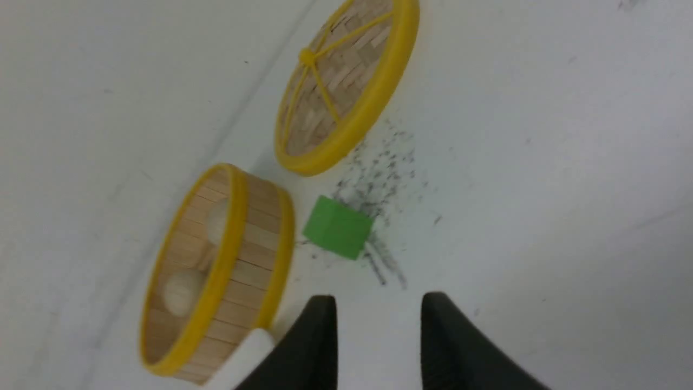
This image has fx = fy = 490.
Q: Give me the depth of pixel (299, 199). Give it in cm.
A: 49.7 cm or so.
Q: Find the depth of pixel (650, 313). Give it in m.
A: Around 0.192 m.
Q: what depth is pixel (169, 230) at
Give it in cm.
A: Roughly 59.9 cm from the viewpoint.
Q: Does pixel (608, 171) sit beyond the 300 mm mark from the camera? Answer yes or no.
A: No
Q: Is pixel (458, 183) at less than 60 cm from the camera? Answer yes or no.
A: Yes
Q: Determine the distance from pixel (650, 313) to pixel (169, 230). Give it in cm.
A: approx 52.6 cm
